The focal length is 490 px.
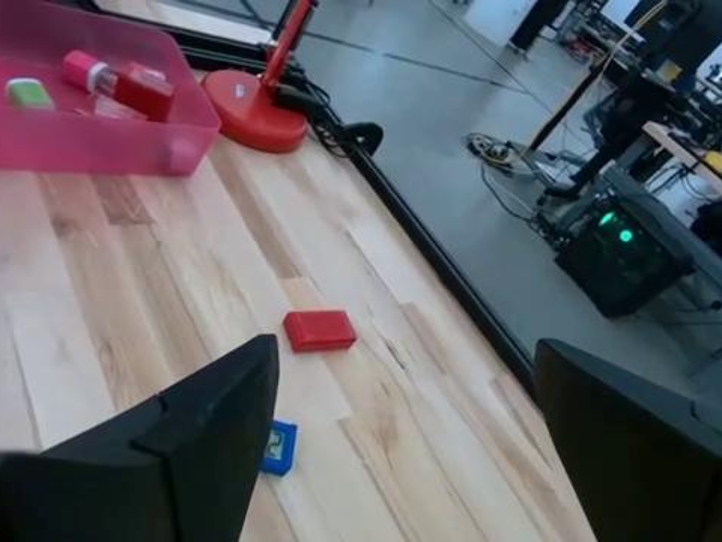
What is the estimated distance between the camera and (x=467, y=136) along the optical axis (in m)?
3.700

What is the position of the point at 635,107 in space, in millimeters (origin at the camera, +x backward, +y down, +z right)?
(-2987, -1009, 1698)

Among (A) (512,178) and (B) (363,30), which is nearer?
(A) (512,178)

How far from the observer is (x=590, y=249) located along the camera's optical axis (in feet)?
9.292

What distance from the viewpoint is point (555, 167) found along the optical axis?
3.672 metres

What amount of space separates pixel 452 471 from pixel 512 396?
0.460ft

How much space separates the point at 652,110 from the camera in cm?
295.2

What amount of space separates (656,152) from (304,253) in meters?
3.135

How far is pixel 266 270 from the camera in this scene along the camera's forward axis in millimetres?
480

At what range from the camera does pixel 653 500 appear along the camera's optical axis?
69mm

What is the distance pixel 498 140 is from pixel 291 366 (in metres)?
3.743

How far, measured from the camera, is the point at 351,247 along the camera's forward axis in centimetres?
57.0

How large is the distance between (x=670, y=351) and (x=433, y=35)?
154.02 inches

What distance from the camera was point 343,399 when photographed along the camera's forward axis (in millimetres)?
417

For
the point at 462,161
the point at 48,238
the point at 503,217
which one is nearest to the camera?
the point at 48,238

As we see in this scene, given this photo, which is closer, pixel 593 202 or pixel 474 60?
pixel 593 202

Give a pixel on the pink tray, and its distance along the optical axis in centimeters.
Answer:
(190, 134), 47.2 centimeters

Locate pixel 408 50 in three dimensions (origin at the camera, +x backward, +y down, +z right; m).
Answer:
(-4.482, -2.032, 0.438)
